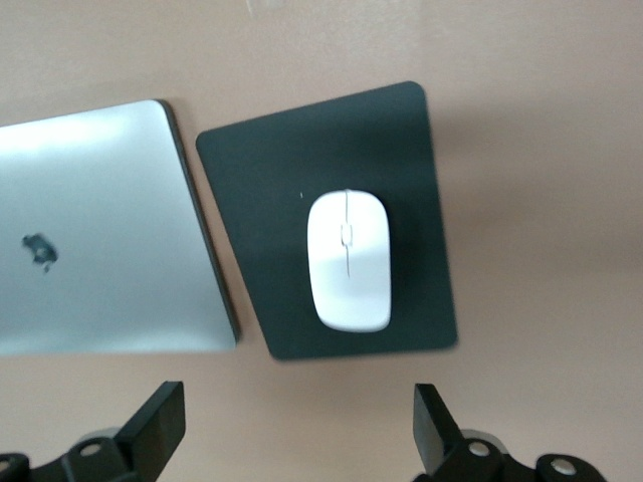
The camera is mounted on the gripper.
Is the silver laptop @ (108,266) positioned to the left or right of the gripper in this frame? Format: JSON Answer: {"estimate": "left"}
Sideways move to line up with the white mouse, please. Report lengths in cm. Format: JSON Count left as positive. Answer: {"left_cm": -2.7}
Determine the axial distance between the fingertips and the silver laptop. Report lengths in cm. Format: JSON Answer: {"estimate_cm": 16.3}
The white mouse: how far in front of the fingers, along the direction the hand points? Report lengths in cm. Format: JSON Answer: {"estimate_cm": 11.2}
